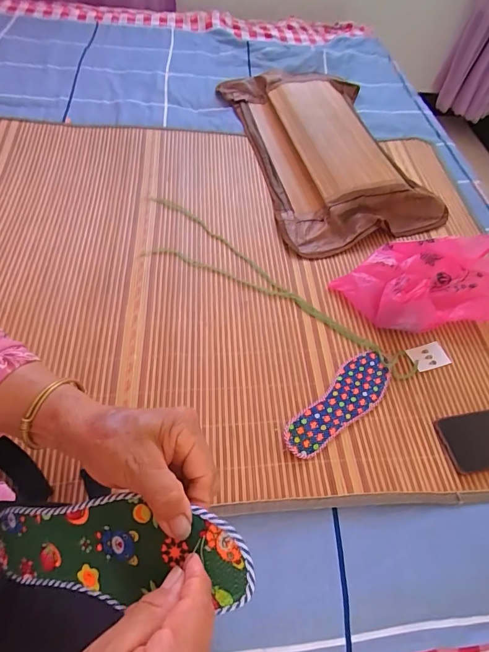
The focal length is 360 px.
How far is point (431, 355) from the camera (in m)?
0.579
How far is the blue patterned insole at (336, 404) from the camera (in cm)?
52.4
